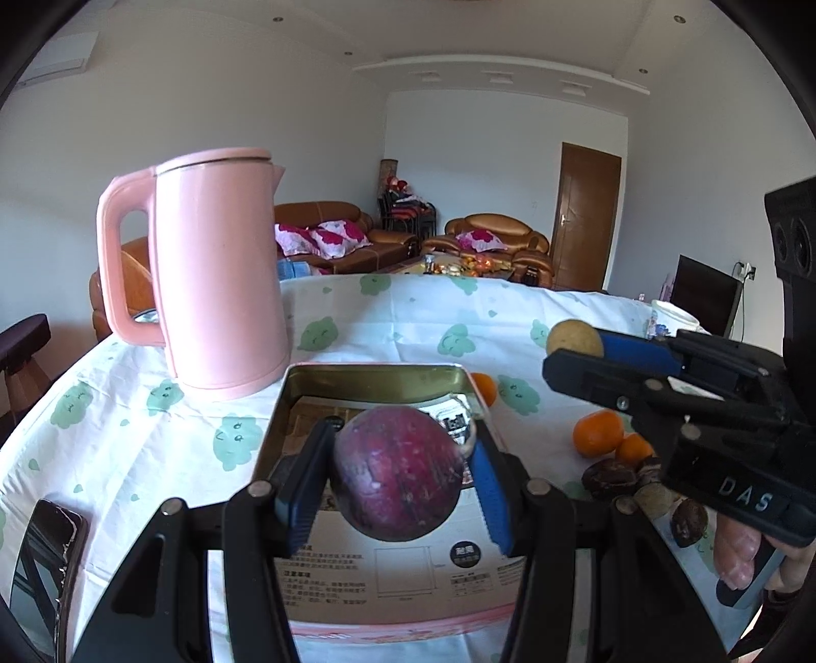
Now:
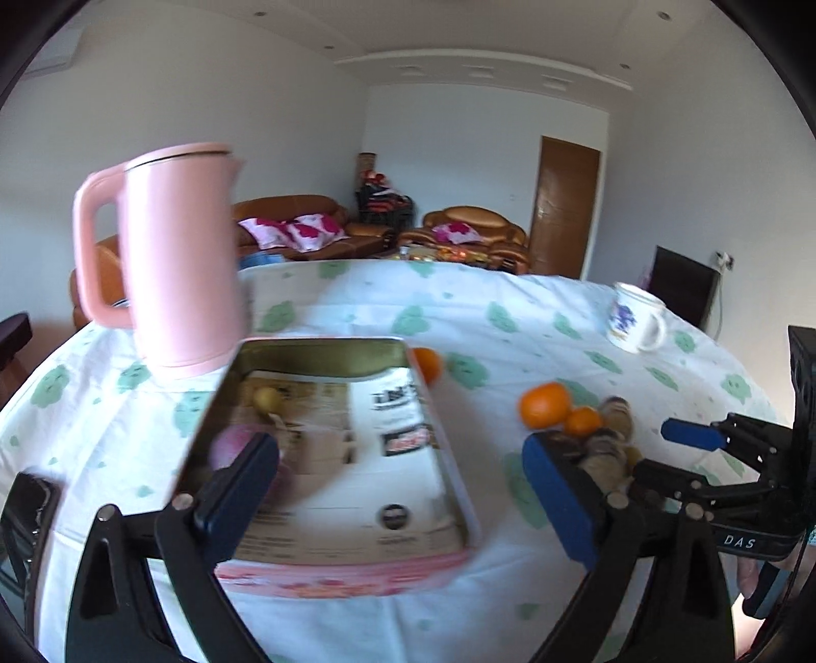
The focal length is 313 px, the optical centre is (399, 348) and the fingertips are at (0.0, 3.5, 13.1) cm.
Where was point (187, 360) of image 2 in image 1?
[226, 382]
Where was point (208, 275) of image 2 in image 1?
[249, 288]
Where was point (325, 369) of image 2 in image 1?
[378, 395]
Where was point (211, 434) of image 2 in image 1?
[268, 465]
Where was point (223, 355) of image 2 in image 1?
[265, 377]
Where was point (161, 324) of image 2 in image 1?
[197, 341]
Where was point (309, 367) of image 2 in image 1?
[361, 393]
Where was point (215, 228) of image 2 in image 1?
[257, 238]
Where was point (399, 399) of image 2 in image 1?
[460, 428]
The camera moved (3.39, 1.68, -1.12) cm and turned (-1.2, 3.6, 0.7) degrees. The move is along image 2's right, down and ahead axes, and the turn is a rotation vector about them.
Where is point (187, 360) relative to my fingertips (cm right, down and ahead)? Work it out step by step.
In image 1: (226, 382)
Lens distortion: too large to triangulate
Depth by eye: about 26.5 cm
Right of the camera: about -21.5 cm
Down from the camera: about 1.2 cm
Offset = (right, down, depth) - fingertips = (-21.5, 1.2, 26.5) - (0.0, 3.5, 13.1) = (-21.5, -2.3, 13.4) cm
Between the fingers? no
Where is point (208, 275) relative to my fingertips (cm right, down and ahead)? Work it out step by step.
In image 1: (249, 288)
Lens distortion: too large to triangulate
Depth by eye: about 25.8 cm
Right of the camera: about -18.6 cm
Down from the camera: about -7.2 cm
Offset = (right, down, depth) - fingertips = (-18.6, -7.2, 25.8) - (0.0, 3.5, 13.1) = (-18.6, -10.7, 12.7) cm
Between the fingers? no
